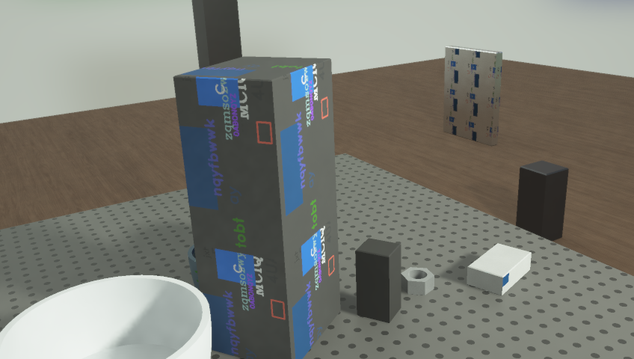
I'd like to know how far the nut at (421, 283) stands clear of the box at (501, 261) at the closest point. 3 cm
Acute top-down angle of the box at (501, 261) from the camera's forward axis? 42°
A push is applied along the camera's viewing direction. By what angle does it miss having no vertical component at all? 19°
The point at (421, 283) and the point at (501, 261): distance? 8 cm
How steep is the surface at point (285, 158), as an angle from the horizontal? 90°
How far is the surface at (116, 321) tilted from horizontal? 78°
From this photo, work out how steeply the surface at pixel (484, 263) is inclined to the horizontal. 0°
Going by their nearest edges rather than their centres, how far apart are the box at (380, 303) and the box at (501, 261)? 7 cm
